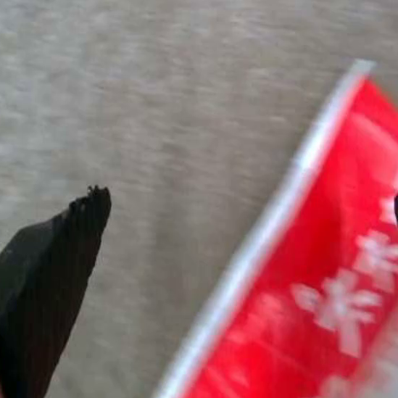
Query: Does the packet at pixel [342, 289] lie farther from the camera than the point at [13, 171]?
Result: No
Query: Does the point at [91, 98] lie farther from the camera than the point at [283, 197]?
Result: Yes
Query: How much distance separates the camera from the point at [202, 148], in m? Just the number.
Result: 0.193
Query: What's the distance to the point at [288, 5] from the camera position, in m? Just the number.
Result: 0.191
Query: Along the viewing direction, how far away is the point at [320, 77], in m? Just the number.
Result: 0.186
